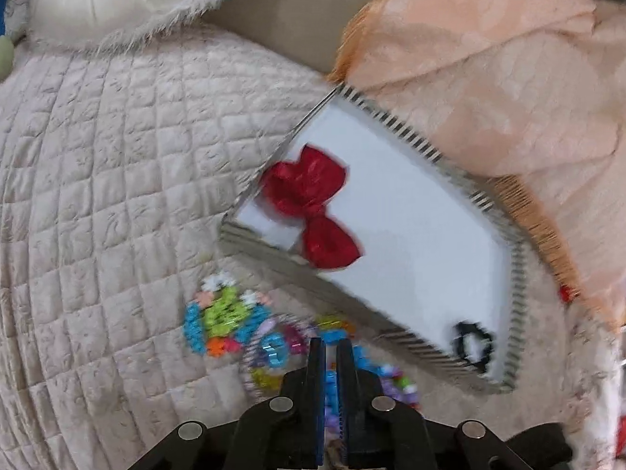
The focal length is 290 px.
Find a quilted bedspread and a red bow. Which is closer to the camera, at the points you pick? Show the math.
Quilted bedspread: at (98, 174), depth: about 17.1 cm
Red bow: at (298, 189), depth: about 21.3 cm
Comparison: 17.1 < 21.3
Answer: quilted bedspread
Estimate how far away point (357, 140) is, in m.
0.302
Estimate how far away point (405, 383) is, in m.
0.233
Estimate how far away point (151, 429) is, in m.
0.142
